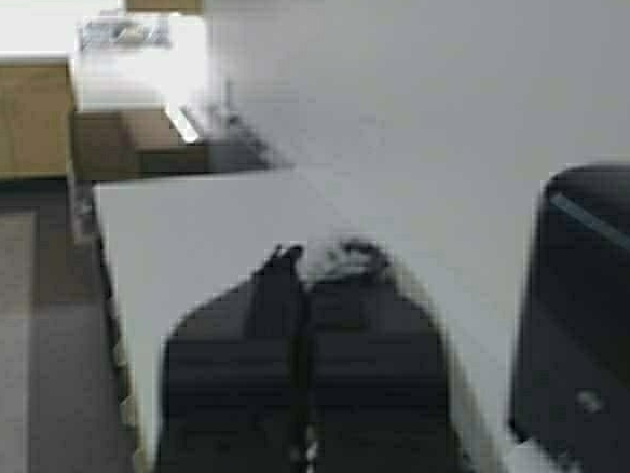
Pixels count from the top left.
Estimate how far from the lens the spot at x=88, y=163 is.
203.1 cm

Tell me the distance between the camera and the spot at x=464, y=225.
111.6 cm

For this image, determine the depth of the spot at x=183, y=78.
295.3 cm

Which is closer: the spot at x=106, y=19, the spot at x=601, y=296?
the spot at x=601, y=296

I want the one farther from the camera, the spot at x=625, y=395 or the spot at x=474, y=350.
the spot at x=474, y=350

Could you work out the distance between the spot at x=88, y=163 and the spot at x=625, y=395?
176.0 cm

